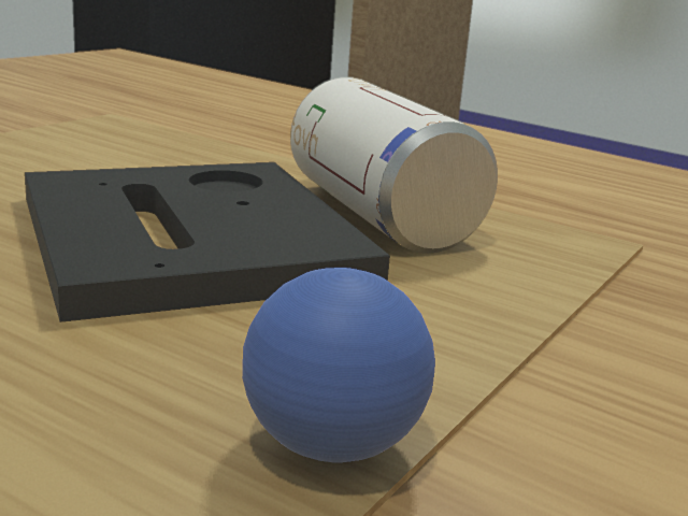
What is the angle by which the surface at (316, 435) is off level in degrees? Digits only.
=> 76
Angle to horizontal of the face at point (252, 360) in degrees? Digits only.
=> 77
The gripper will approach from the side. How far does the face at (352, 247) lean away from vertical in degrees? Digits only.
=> 90
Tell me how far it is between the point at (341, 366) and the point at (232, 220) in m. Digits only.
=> 0.191
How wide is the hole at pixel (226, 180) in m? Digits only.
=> 0.040
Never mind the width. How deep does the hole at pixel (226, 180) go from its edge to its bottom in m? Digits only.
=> 0.006
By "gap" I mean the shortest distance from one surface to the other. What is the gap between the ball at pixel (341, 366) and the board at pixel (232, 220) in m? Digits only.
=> 0.080
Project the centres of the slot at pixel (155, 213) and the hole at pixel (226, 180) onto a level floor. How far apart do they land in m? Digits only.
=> 0.066
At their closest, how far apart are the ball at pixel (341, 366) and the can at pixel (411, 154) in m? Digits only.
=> 0.131
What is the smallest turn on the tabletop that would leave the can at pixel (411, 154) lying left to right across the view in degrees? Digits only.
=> 65
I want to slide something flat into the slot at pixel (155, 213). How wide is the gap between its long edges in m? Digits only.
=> 0.017
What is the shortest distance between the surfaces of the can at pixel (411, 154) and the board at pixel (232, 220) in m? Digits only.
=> 0.010
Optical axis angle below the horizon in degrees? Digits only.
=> 21
